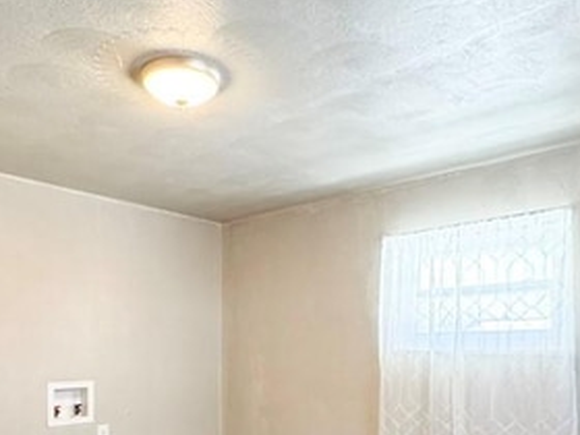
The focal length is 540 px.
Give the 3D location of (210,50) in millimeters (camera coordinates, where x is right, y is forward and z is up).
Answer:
(-267, 1883, 513)

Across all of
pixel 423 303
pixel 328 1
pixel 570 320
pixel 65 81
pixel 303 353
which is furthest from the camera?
pixel 303 353

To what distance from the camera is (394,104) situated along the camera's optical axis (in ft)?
7.65

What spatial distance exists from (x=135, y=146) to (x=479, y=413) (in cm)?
219

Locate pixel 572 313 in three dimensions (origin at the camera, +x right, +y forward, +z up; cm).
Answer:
(134, 261, -48)

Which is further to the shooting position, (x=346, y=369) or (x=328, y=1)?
(x=346, y=369)

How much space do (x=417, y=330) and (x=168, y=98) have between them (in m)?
1.88

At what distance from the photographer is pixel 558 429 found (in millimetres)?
2499

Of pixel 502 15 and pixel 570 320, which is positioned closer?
pixel 502 15

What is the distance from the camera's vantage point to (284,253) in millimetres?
3871

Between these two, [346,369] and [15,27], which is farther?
[346,369]

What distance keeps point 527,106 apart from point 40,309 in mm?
2716

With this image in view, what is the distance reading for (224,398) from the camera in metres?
4.02

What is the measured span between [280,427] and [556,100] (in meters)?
2.57

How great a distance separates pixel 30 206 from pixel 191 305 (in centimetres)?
133

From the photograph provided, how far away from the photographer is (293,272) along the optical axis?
12.4ft

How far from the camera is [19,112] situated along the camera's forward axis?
231cm

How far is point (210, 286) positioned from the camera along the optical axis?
4.14 metres

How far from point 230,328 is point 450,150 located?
212 centimetres

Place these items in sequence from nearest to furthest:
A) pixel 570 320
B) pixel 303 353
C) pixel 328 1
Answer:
pixel 328 1, pixel 570 320, pixel 303 353

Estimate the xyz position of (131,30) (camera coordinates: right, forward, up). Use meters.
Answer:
(-0.49, 1.76, 0.54)

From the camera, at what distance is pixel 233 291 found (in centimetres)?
415

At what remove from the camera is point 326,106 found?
2.33 m
